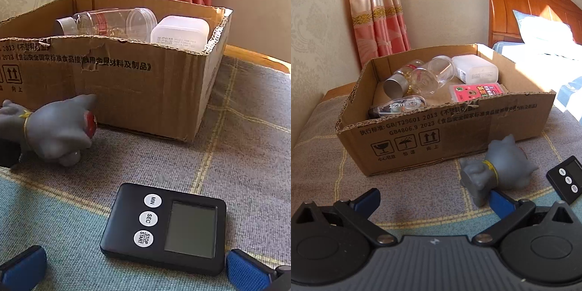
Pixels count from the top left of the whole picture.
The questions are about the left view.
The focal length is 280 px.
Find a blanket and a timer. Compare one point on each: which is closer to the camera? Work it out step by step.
Blanket: pixel (259, 172), depth ≈ 20.3 cm
Timer: pixel (165, 227), depth ≈ 15.9 cm
Depths: 15.9 < 20.3
Answer: timer
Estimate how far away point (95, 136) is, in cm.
22.9
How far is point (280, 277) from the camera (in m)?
0.080
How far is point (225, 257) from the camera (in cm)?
15.4
